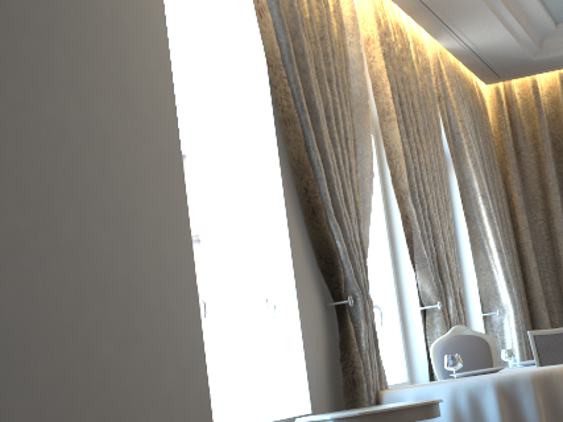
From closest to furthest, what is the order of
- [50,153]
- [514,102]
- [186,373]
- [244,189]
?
[50,153], [186,373], [244,189], [514,102]

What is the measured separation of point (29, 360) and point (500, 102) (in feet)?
31.7

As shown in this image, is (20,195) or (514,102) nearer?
(20,195)

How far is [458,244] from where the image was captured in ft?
40.2

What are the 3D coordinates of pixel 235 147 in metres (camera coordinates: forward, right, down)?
(7.54, -0.29, -0.41)

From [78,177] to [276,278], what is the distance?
244 cm

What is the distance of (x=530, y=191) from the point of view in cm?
1335

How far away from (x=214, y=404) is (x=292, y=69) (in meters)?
15.2

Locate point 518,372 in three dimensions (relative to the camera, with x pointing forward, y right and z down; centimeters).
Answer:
(722, 148, 101)

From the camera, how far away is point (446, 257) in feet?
33.3

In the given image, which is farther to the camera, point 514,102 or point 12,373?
point 514,102

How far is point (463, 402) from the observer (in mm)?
7119

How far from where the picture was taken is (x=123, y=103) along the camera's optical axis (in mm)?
5634

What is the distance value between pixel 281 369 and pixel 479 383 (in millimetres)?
1223

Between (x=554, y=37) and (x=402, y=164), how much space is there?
373 centimetres

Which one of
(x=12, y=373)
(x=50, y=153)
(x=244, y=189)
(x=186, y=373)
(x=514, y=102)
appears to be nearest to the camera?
(x=12, y=373)

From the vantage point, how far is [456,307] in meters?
10.1

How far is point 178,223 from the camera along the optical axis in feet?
19.5

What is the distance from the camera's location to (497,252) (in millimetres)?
11811

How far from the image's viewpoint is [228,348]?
7.43 m

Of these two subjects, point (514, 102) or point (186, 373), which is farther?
point (514, 102)

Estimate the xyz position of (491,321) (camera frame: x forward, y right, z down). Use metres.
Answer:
(12.14, 2.20, 1.15)

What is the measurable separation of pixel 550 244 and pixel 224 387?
678 cm
